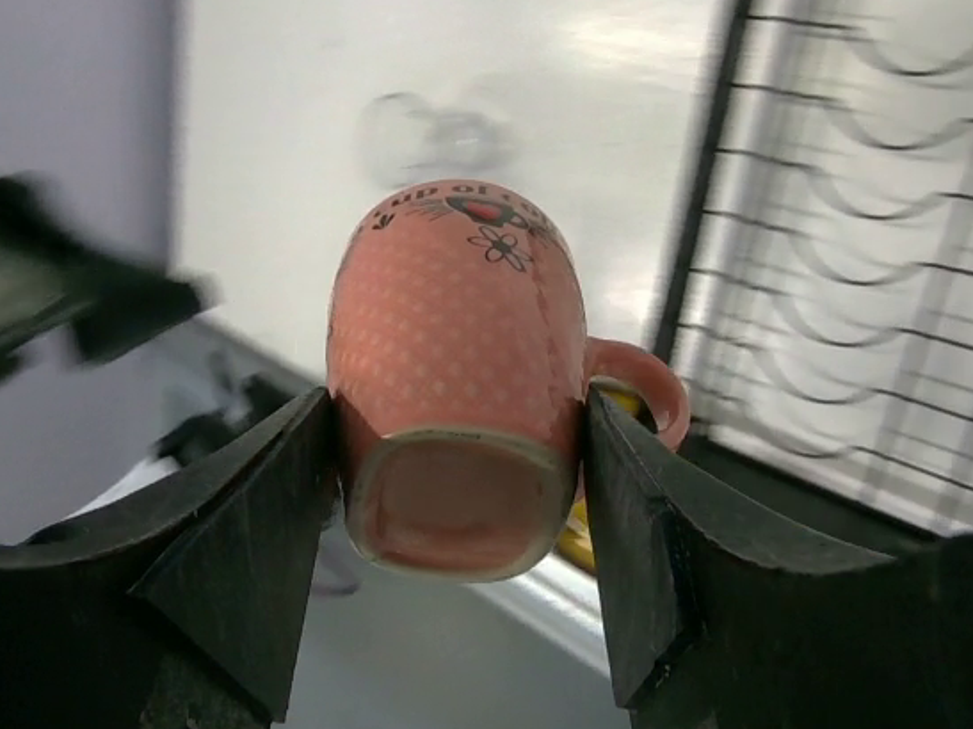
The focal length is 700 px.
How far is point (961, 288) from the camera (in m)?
0.348
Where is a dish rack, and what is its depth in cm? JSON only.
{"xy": [849, 324], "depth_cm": 38.4}
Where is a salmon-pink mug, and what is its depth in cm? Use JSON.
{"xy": [461, 356], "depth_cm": 13.7}
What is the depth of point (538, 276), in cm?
15.7
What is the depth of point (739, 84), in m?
0.414
